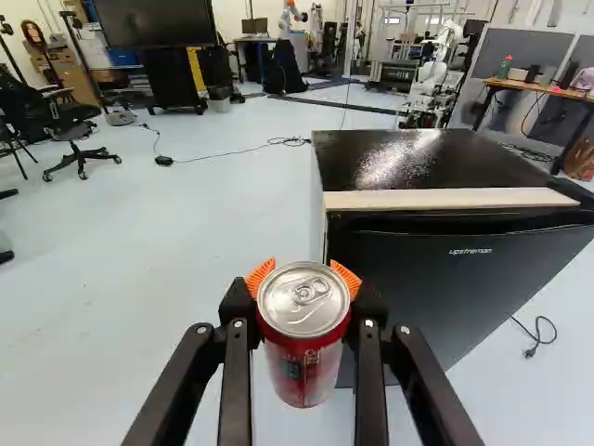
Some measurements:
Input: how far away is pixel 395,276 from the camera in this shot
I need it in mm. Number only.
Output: 398
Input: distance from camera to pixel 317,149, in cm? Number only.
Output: 54.8
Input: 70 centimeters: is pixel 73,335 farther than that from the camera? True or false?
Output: true
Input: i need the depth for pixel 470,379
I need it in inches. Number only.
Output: 34.7
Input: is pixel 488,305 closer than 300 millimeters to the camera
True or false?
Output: false
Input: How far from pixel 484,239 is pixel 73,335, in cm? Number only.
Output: 147.3
